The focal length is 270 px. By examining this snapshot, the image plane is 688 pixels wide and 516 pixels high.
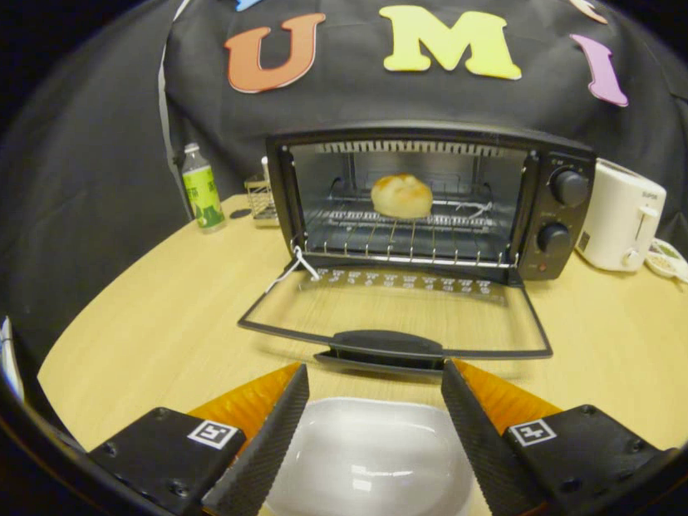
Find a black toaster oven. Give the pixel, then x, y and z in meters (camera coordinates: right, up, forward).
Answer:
[551, 200], at (0.191, 0.064, 0.189)

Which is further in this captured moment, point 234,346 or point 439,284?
point 439,284

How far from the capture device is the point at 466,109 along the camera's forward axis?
1.557 feet

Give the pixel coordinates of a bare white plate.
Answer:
(368, 470)

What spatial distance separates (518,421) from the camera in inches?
2.50

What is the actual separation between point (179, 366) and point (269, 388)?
15.3cm

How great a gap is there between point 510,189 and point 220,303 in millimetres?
348

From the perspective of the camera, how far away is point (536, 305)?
223mm

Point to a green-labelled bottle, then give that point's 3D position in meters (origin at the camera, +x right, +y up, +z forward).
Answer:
(202,188), at (-0.268, 0.148, 0.432)

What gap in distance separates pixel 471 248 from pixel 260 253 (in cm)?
28.5

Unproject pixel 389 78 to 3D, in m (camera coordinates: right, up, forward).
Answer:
(0.089, 0.488, 0.484)

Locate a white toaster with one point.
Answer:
[619, 215]

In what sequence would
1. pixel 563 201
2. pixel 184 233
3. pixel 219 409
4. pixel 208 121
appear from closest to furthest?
pixel 219 409, pixel 563 201, pixel 184 233, pixel 208 121

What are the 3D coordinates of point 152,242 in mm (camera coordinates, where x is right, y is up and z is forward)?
(-603, 58, 671)

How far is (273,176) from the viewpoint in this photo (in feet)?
0.857

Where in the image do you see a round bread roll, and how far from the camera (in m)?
[401, 195], 0.275 m

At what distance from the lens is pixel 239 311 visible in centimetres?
26.4

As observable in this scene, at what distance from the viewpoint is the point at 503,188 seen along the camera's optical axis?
0.262 meters

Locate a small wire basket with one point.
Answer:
(261, 199)

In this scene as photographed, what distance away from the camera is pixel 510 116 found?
1.471 feet

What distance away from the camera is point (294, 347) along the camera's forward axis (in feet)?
0.707

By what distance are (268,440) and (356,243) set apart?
26.1 cm
